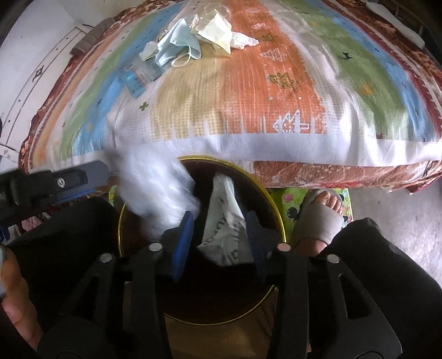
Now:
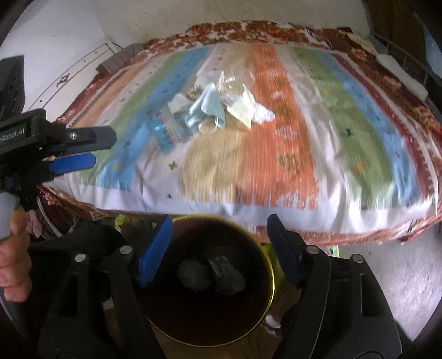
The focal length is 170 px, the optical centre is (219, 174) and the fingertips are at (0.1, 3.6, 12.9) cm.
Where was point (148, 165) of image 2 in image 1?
[118, 115]
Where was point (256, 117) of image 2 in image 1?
[236, 42]
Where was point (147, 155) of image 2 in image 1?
[118, 106]
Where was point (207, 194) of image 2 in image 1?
[185, 127]
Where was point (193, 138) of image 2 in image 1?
[165, 74]
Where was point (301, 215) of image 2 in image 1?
[308, 142]
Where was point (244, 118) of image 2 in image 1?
[220, 42]
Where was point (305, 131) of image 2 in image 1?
[295, 52]
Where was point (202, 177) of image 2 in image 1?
[177, 109]
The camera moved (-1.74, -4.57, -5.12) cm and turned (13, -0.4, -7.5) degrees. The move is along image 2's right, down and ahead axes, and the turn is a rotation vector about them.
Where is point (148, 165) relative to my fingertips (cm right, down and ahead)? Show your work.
Match in image 1: (118, 115)
Lens distortion: too large to triangulate
Estimated depth ≈ 29.7 cm
Right of the camera ≈ -13.2 cm
Down from the camera ≈ -1.7 cm
Offset = (right, down, depth) - fingertips = (-13.2, -1.7, 29.7) - (0.1, 3.6, 12.9) = (-13.3, -5.3, 16.8) cm
Between the fingers? no
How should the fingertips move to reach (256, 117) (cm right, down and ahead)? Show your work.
Match in image 1: (236, 42)
Lens distortion: too large to triangulate
Estimated depth ≈ 30.4 cm
Right of the camera ≈ 7.1 cm
Down from the camera ≈ -10.9 cm
Offset = (right, down, depth) - fingertips = (7.1, -10.9, 30.4) - (0.1, 3.6, 12.9) = (7.0, -14.5, 17.5) cm
Between the fingers? no
